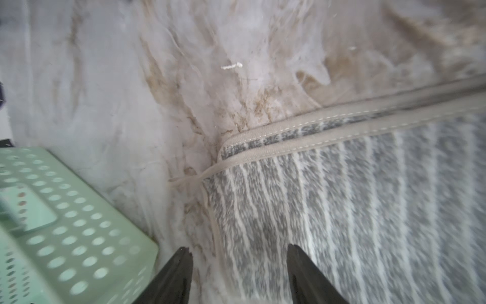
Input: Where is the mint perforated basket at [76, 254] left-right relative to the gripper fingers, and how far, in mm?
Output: left: 141 mm
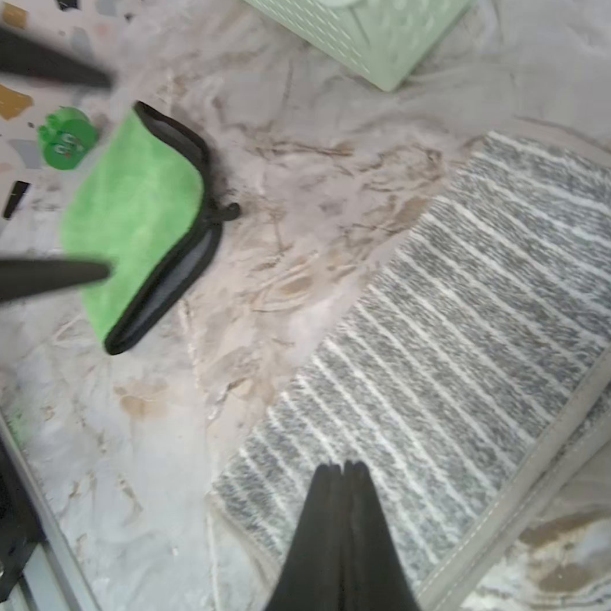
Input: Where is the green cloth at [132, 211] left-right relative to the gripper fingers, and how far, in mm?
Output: left: 188 mm
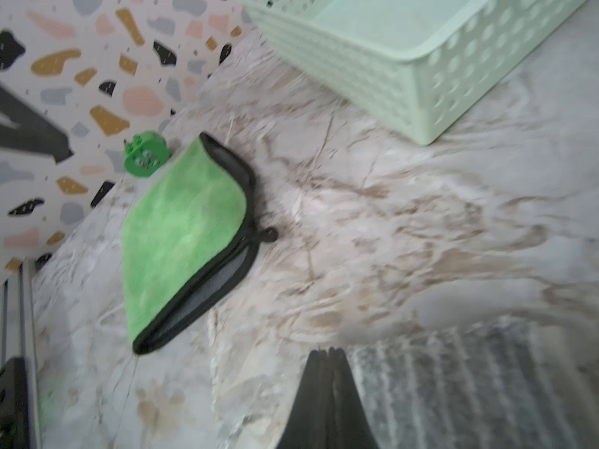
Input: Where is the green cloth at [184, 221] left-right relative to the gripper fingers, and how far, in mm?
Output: left: 148 mm
